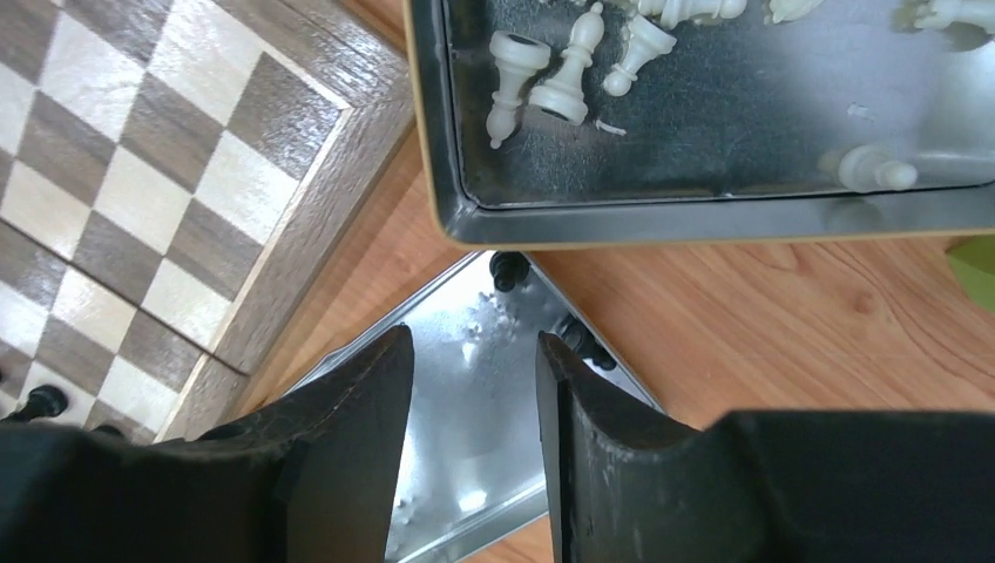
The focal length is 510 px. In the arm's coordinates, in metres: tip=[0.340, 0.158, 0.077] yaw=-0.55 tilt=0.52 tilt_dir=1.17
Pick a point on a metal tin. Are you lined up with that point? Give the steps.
Metal tin: at (704, 217)
Where the gripper would land: (490, 276)
Offset right in the picture ≈ 0.072 m
Offset up in the picture ≈ 0.030 m
Picture right, in the arm's axes = (cos(yaw), sin(yaw)) = (cos(-0.55), sin(-0.55)) = (0.853, -0.523)
Picture up, in the arm's axes = (-sin(yaw), cos(yaw)) = (0.523, 0.853)
Move = offset right × picture right + offset up × picture up = 0.072 × (0.853, -0.523) + 0.030 × (0.523, 0.853) = (0.077, -0.012) m
New position = tip + move = (0.340, 0.158) + (0.077, -0.012) = (0.417, 0.146) m
Length of the move = √(0.077² + (-0.012)²) = 0.078 m
Lined up (within 0.02 m)? 0.078 ≥ 0.02, so no
